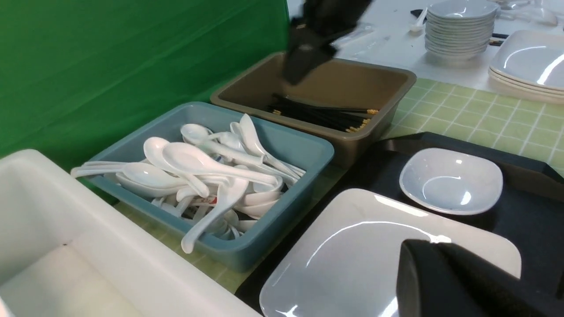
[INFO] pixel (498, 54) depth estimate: 842 mm.
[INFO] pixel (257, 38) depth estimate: 815 mm.
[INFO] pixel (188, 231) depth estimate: 436 mm.
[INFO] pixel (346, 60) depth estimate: 777 mm.
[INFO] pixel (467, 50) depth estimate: 874 mm.
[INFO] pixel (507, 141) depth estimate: 650 mm.
